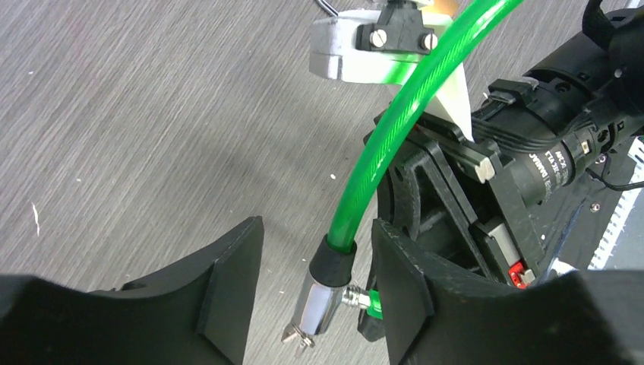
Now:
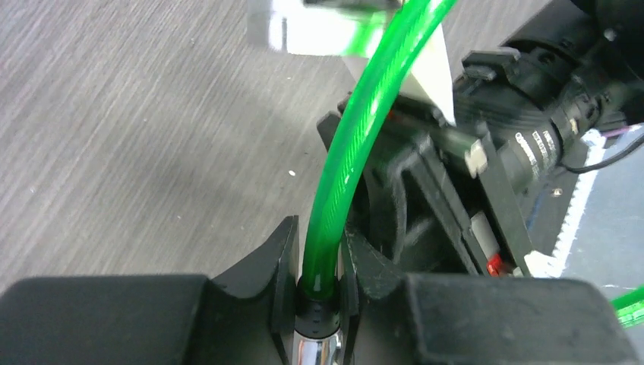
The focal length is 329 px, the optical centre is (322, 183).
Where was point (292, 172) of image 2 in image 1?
[332, 176]
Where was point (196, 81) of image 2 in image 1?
[251, 90]
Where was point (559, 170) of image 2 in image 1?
[600, 186]
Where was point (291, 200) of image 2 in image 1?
[331, 201]
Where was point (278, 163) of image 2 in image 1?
[320, 167]
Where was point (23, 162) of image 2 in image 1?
[107, 157]
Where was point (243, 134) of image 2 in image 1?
[290, 139]
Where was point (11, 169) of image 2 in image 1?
[98, 163]
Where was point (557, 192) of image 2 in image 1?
[594, 208]
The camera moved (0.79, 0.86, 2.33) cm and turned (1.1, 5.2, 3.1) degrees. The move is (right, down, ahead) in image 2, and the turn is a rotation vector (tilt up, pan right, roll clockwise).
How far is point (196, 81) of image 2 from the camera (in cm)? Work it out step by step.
In image 1: (251, 90)
Lens distortion: small
Corrected for the turn = (251, 90) rotated by (-1.1, -5.2, -3.1) degrees = (215, 99)
Disparity in x = 215 − 196 = 19 px
Pixels from centre = 215 − 322 = -107 px
Depth = (focal length × move right − pixels from centre × move ahead) / disparity = (329 × 0.79 − (-107) × 2.33) / 19 = (259.91 − (-249.31)) / 19 = 509.22 / 19 = 26.8 cm
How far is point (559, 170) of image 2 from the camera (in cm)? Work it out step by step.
In image 1: (600, 186)
Lens distortion: small
Corrected for the turn = (600, 186) rotated by (-1.1, -5.2, -3.1) degrees = (552, 179)
Disparity in y = 179 − 170 = 9 px, too small to triangulate
Estimated depth ≈ 37.4 cm
